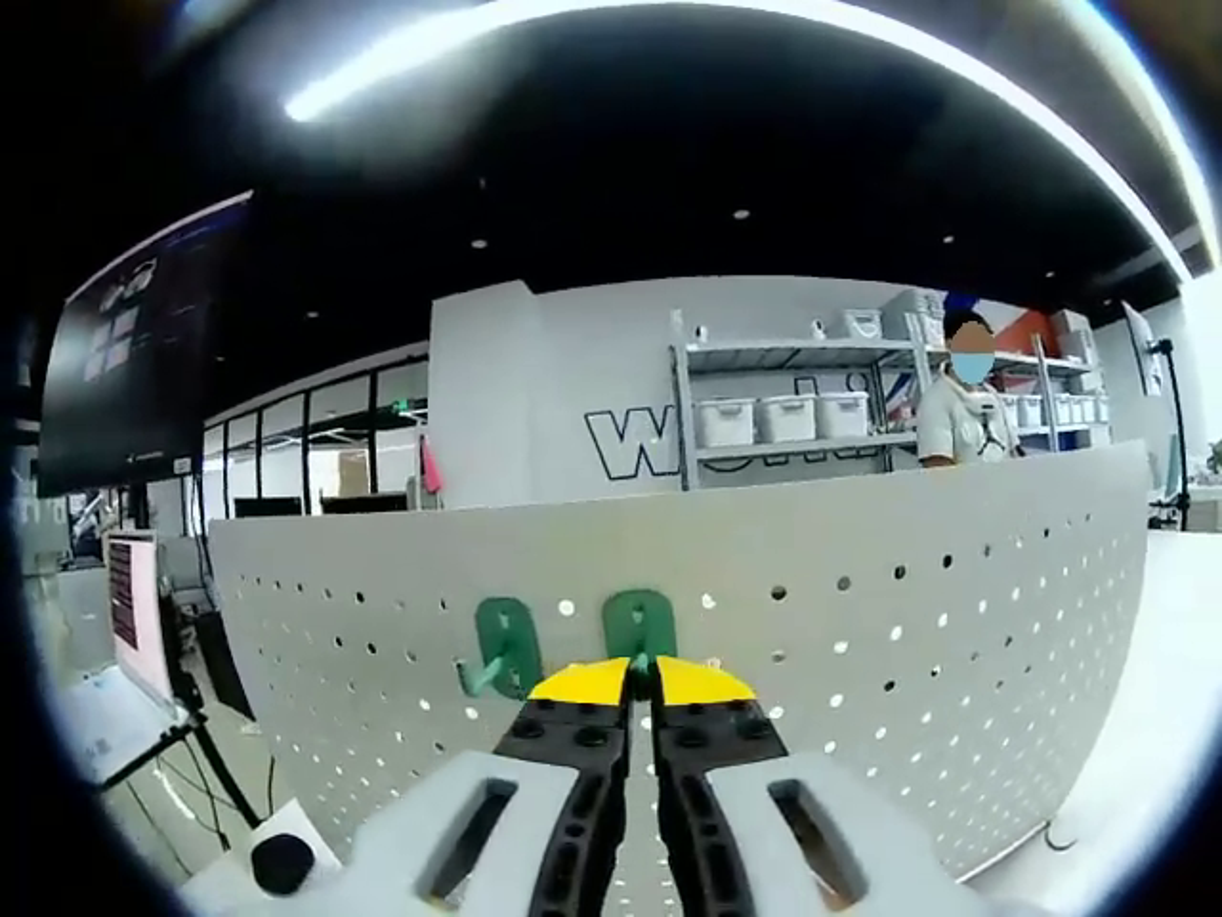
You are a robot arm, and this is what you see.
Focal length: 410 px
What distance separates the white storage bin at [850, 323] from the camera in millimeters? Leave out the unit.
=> 2170
